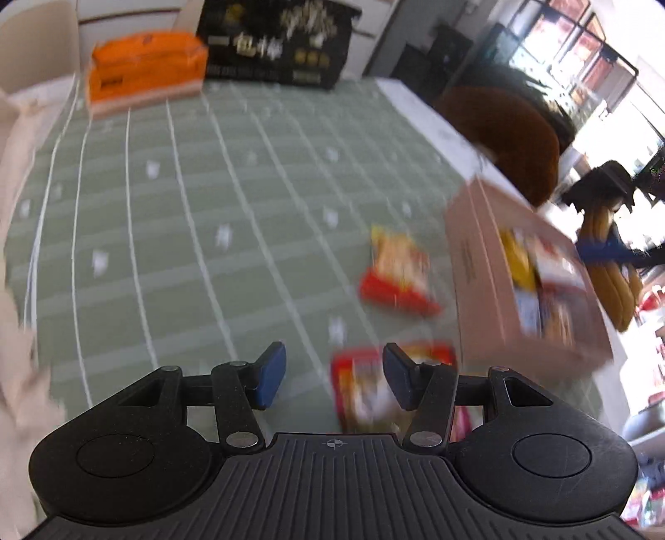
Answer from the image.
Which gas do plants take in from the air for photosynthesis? Carbon dioxide
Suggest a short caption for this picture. Gripper over a table of snacks
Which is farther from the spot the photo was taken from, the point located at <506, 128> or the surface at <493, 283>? the point located at <506, 128>
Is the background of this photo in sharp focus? No, the table and everything behind it look soft and blurry.
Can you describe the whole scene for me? A black gripper with blue pads on its fingertips reaches over a table covered with a green and white checked cloth. On the cloth are small red and yellow packets, a pink box holding more packets, an orange package and a black printed box. A cluttered room with a bright window can be seen at the upper right.
